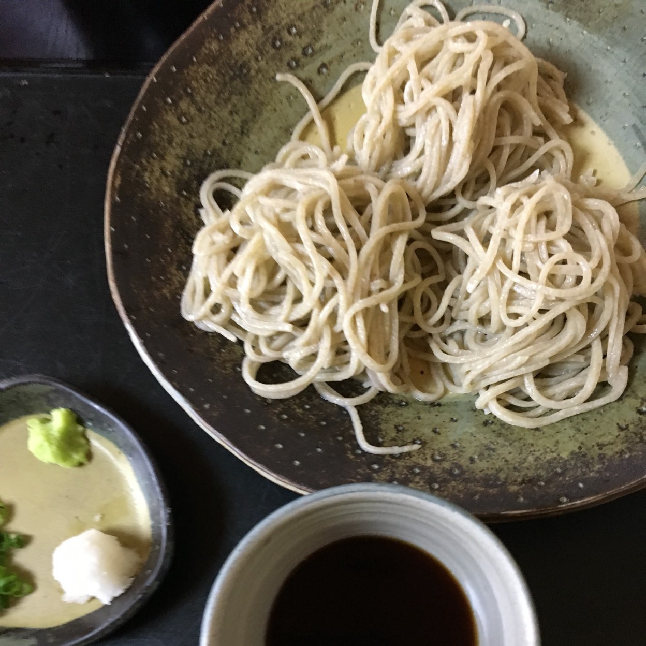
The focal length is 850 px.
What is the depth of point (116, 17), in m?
0.32
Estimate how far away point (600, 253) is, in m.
0.26
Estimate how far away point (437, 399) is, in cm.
26.8
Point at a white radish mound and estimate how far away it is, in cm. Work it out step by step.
Pixel: (93, 567)
Edge pixels: (52, 568), (138, 564)
Apparent span = sqrt((138 - 52)**2 + (568 - 564)**2) = 86 px
Physical span ~ 2.5 cm
Distance = focal length * physical span / apparent span = 850 * 2.5 / 86 = 24.7 cm
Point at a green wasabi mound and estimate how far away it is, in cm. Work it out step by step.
Pixel: (58, 439)
Edge pixels: (28, 419), (89, 458)
Apparent span = sqrt((89 - 28)**2 + (458 - 419)**2) = 72 px
Physical span ~ 2.2 cm
Distance = focal length * physical span / apparent span = 850 * 2.2 / 72 = 26.0 cm
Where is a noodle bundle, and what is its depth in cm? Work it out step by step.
Pixel: (308, 271)
Edge pixels: (295, 142), (323, 395)
Apparent span = sqrt((323 - 295)**2 + (395 - 142)**2) = 255 px
Physical span ~ 8.0 cm
Distance = focal length * physical span / apparent span = 850 * 8.0 / 255 = 26.7 cm
